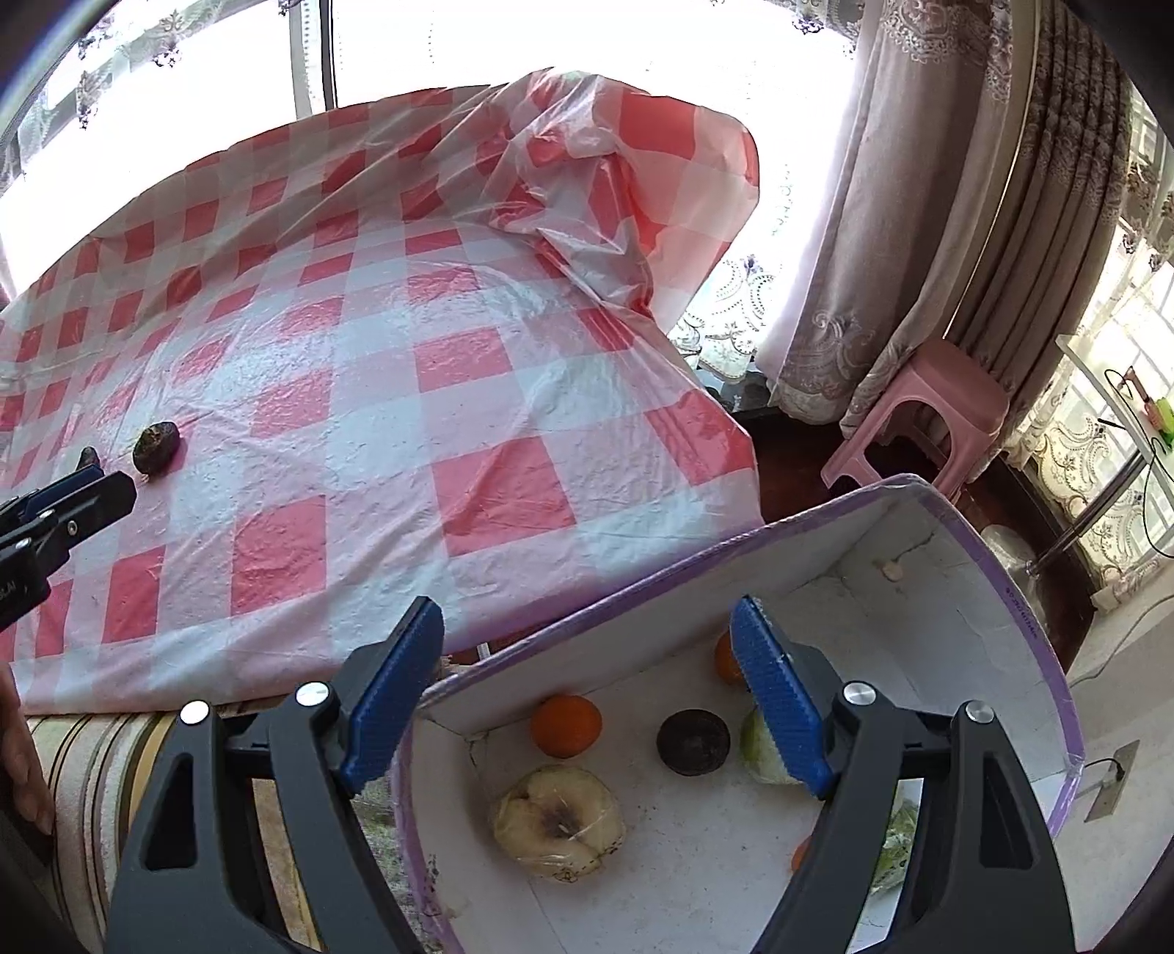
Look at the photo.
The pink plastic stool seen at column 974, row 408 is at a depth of 0.691 m.
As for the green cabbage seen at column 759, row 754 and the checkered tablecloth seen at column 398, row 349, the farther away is the checkered tablecloth.
